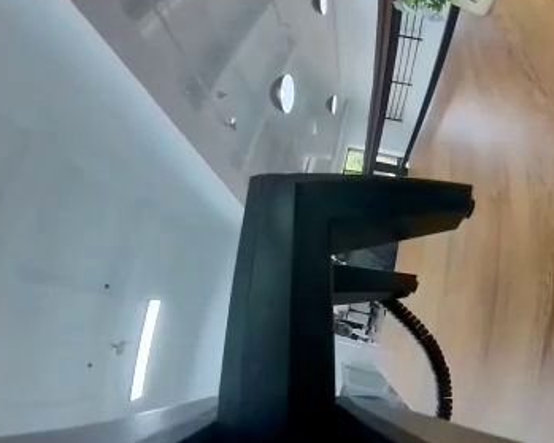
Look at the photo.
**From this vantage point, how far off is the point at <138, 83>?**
1.23 m

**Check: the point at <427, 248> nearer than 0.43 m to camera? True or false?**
False

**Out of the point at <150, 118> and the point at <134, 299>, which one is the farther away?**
The point at <134, 299>

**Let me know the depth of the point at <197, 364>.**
3.29 m

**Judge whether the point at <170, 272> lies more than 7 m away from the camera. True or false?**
False

